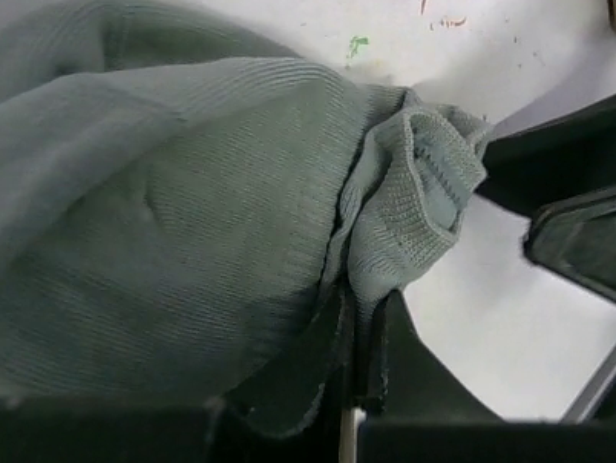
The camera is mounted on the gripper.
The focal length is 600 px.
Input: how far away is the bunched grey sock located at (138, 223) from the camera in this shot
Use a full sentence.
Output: The bunched grey sock located at (138, 223) appears at a camera distance of 10.6 cm.
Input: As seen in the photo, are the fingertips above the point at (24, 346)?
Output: Yes.
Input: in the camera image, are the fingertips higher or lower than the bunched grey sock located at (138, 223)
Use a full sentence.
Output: The fingertips are lower in the camera image.
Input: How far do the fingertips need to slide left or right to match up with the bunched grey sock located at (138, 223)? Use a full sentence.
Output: The left/right displacement of the bunched grey sock located at (138, 223) relative to the tool tip is 4.0 cm to the left.
